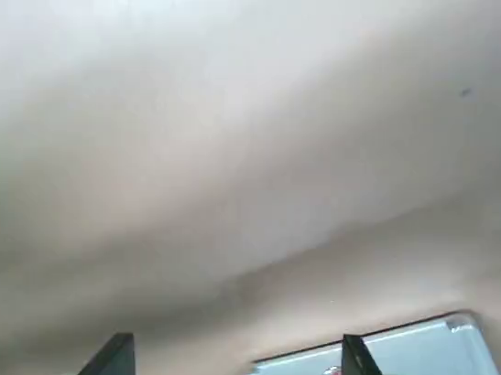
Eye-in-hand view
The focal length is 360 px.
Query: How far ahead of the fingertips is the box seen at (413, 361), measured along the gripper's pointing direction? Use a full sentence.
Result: Along the gripper's pointing direction, the box seen at (413, 361) lies ahead of the fingertips by 14 cm.
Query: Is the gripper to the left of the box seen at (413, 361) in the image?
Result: yes
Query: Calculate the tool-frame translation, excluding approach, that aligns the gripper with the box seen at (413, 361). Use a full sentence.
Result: To center the box seen at (413, 361) on the tool axis, the gripper moves 14 cm to the right and 9 cm down.
